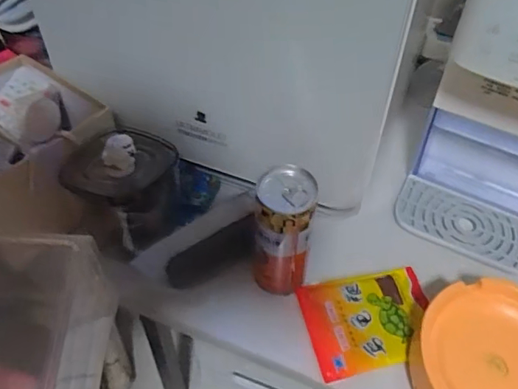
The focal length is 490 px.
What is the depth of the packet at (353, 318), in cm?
46.3
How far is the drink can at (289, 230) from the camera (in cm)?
44.3
